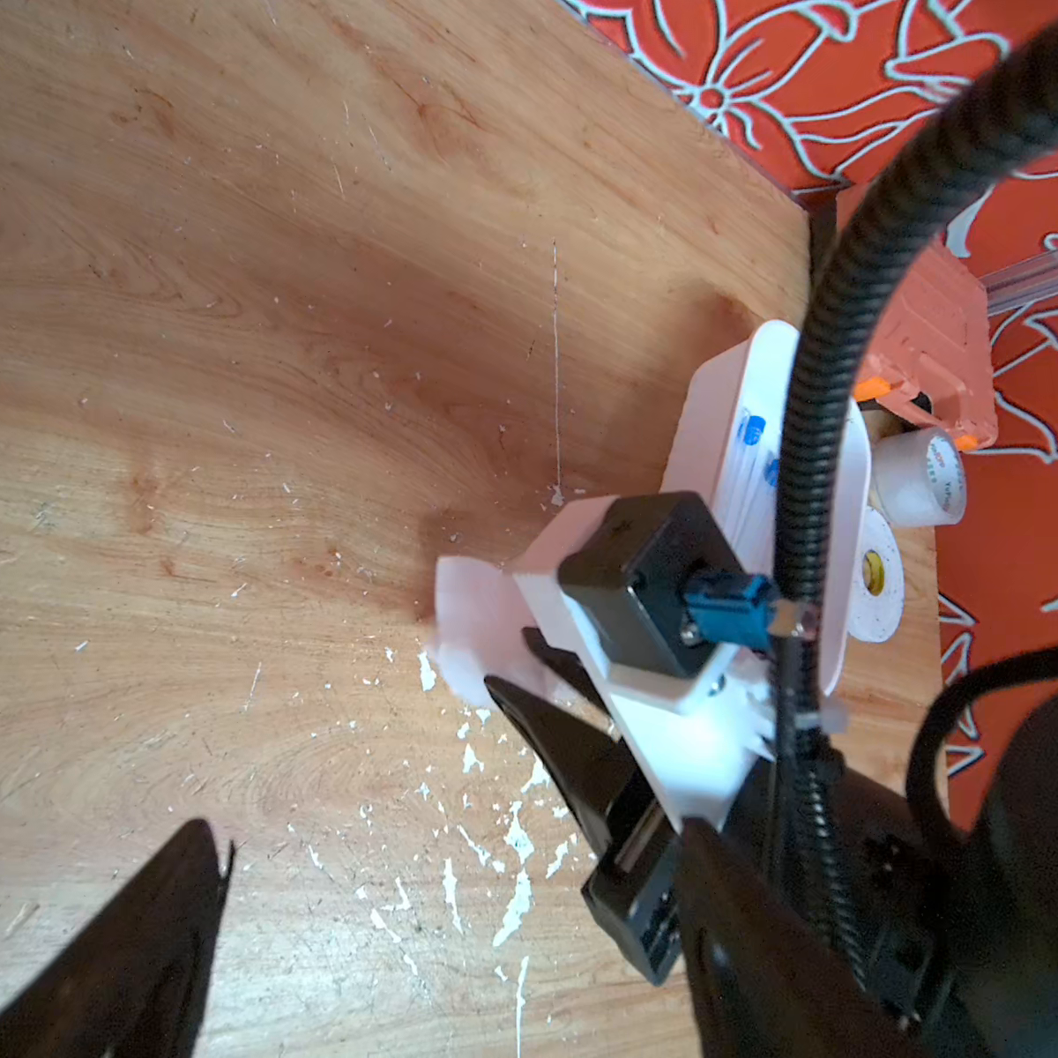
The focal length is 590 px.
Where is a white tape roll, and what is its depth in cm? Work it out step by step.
Pixel: (879, 585)
Opposite edges: (871, 642), (888, 524)
Apparent span = sqrt((888 - 871)^2 + (642 - 524)^2) = 119 px
True span ≈ 11.6 cm
Depth = focal length * true span / apparent span = 590 * 11.6 / 119 = 57.5 cm
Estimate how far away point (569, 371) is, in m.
0.414
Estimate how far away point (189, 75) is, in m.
0.305
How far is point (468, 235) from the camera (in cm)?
38.3
